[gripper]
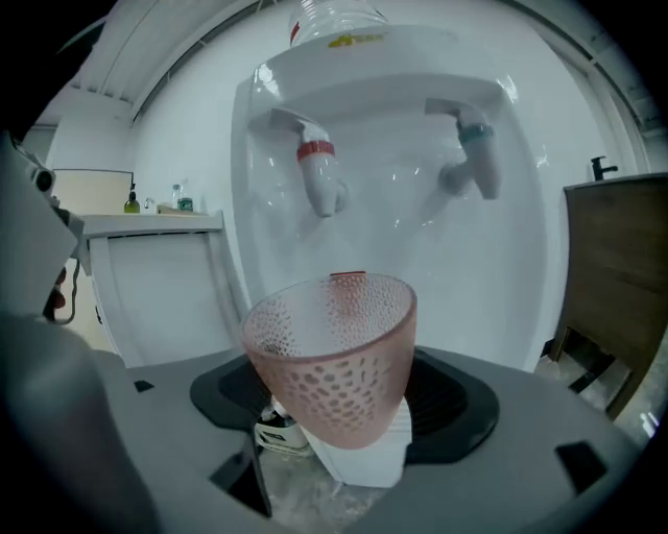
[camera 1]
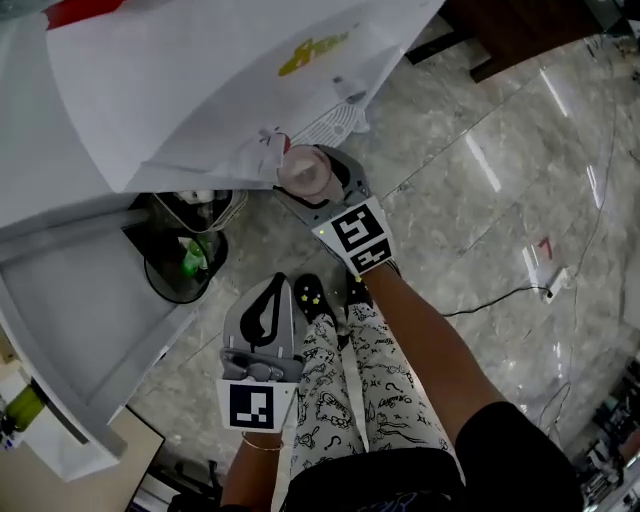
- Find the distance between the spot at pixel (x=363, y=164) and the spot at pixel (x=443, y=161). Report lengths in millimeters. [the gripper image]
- 67mm.
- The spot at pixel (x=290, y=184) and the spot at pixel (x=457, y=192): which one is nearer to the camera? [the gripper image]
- The spot at pixel (x=457, y=192).
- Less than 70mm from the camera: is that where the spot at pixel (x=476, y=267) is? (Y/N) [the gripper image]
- N.
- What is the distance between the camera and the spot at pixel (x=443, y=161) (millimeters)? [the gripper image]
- 100mm.
